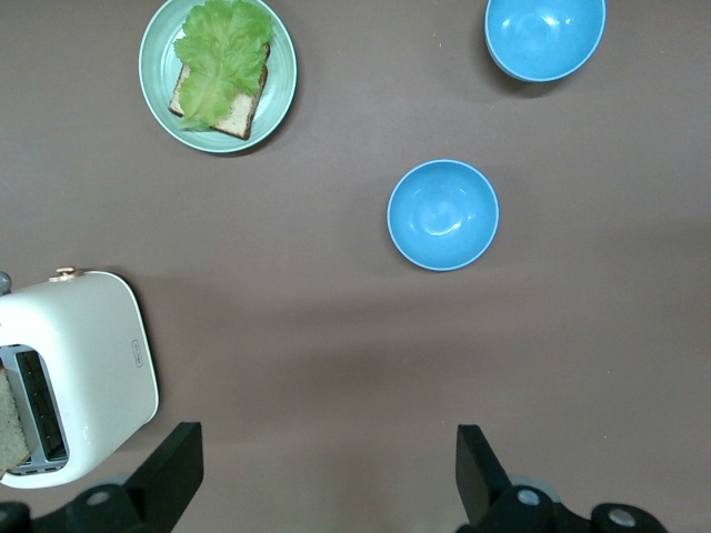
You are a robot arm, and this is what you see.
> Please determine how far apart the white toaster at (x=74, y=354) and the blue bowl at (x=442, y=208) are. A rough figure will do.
About 46 centimeters.
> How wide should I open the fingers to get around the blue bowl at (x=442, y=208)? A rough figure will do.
About 13 centimeters.
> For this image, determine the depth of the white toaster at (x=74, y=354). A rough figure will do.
About 46 centimeters.
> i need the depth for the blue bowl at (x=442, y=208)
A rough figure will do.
About 56 centimeters.
